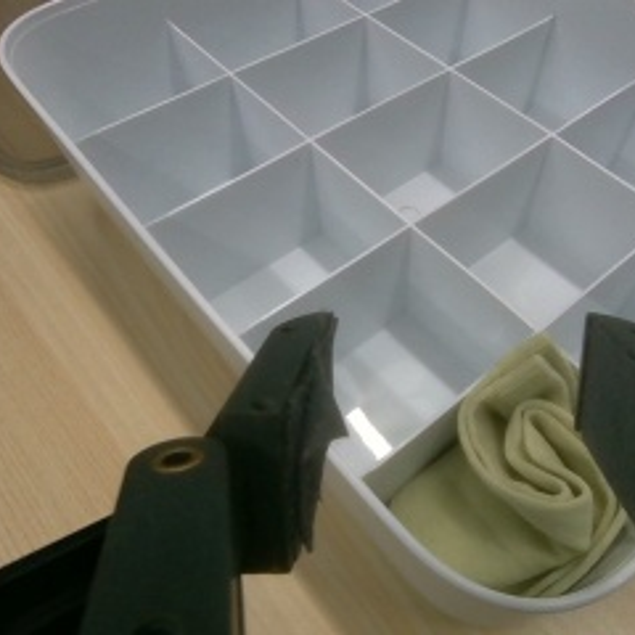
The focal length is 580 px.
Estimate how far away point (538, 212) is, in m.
0.27
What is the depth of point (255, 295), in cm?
25.6
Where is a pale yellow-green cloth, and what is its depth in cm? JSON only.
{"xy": [509, 509], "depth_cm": 16.6}
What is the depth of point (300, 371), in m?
0.08
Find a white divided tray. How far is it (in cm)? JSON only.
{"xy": [369, 152], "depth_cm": 26.4}
